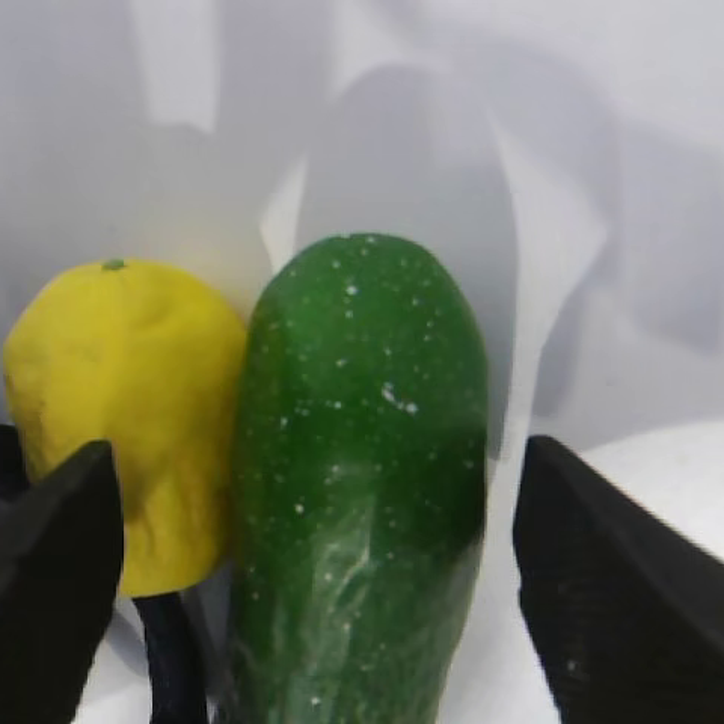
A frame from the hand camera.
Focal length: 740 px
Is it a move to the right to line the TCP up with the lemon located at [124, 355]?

no

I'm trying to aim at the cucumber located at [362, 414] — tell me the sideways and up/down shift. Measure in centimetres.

right 0.7 cm / up 1.9 cm

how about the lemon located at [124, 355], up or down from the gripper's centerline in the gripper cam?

up

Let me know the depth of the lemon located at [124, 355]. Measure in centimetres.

approx. 12.8 cm

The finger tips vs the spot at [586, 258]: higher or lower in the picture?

lower

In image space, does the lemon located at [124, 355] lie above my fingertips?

yes

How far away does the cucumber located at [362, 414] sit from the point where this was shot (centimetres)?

approx. 10.6 cm

